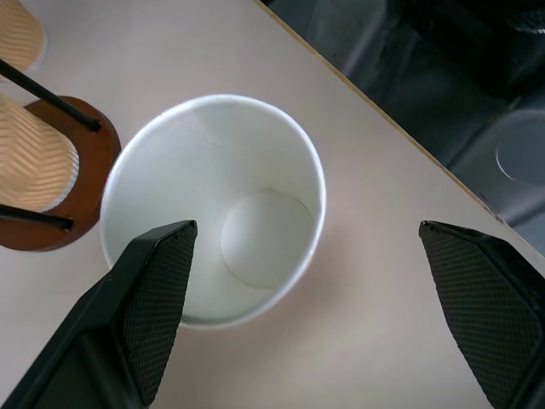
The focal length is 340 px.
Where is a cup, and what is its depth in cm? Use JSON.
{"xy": [226, 162], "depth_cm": 15.3}
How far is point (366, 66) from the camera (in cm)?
42.0
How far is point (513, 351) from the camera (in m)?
0.065
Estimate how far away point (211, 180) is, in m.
0.158
